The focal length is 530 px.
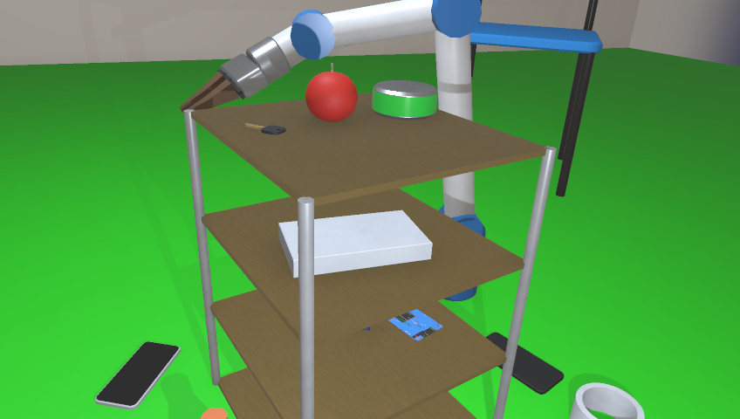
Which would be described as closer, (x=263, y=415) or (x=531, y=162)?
(x=263, y=415)

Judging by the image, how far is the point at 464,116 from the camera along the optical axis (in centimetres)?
94.2

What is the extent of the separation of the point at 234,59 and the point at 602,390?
2.705 feet

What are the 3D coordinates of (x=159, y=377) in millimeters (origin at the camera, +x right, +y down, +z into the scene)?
(-339, 270, 847)

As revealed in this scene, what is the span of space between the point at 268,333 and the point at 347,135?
30.9cm

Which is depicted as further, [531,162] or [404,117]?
[531,162]

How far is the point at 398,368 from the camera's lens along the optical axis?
2.212 ft

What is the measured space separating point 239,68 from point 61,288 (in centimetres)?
59.2

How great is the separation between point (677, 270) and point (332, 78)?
104.2 cm

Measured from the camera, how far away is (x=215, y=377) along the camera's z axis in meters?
0.836

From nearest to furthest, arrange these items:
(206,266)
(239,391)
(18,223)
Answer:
(206,266) < (239,391) < (18,223)

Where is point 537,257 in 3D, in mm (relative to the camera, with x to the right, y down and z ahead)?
(407, 115, 1275)

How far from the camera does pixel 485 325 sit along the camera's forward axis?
1.019 m

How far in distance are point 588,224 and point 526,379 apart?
28.20 inches

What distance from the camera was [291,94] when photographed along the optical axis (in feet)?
9.044

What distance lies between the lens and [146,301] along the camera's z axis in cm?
104.1

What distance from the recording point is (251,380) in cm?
84.7

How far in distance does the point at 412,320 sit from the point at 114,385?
0.478m

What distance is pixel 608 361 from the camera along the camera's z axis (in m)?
0.937

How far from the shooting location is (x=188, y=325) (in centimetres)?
97.9

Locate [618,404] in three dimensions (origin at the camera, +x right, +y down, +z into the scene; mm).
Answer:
(381, 299, 807)

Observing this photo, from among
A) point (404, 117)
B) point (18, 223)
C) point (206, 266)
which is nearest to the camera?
point (404, 117)
